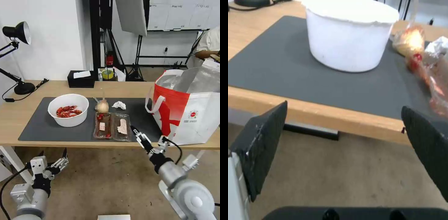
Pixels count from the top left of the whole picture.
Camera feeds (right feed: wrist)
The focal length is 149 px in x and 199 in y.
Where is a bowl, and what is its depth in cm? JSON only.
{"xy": [351, 36], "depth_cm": 29.7}
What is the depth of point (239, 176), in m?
0.071
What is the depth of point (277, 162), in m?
1.074
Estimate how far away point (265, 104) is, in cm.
26.8
